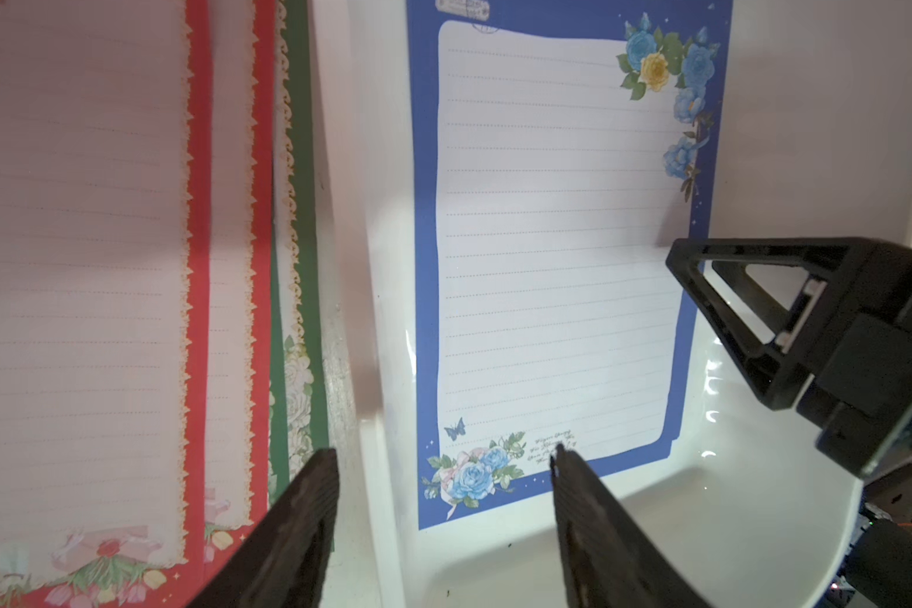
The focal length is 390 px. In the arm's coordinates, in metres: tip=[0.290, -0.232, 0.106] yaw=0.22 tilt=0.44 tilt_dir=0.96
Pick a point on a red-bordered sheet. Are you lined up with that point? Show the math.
Red-bordered sheet: at (45, 55)
Where the gripper would land: (376, 335)
Error right in the picture: about -0.106 m
Error up in the picture: about 0.104 m
Picture right, in the arm's axes = (cos(yaw), sin(yaw)) = (cos(0.22), sin(0.22)) = (0.976, 0.218)
Picture up, in the arm's axes = (-sin(yaw), cos(yaw)) = (-0.218, 0.976)
Move = error right * picture right + error up * picture up = -0.106 * (0.976, 0.218) + 0.104 * (-0.218, 0.976) = (-0.126, 0.078) m
New position = tip + move = (0.290, -0.232) + (-0.126, 0.078) = (0.164, -0.154) m
Length of the move = sqrt((-0.126)^2 + 0.078^2) = 0.148 m
Lined up (within 0.02 m)? 0.148 >= 0.02, so no
